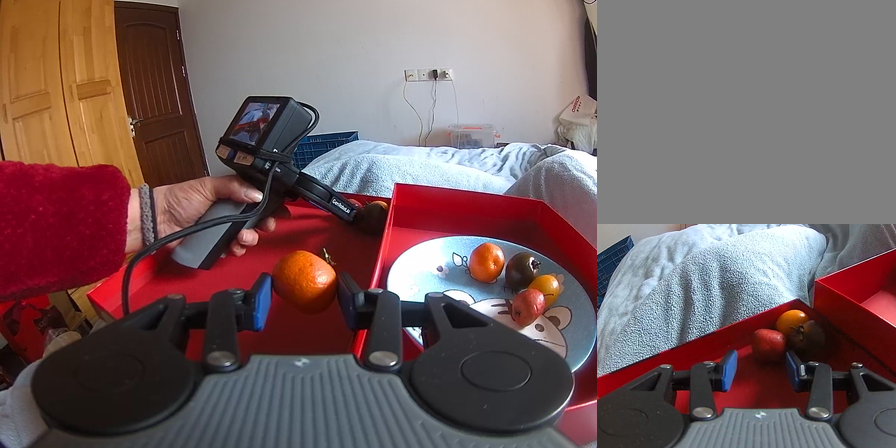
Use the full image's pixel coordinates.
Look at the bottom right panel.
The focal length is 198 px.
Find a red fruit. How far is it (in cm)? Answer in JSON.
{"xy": [768, 344], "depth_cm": 15.4}
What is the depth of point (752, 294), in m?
0.230
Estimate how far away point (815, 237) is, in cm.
47.0
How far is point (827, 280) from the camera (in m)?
0.179
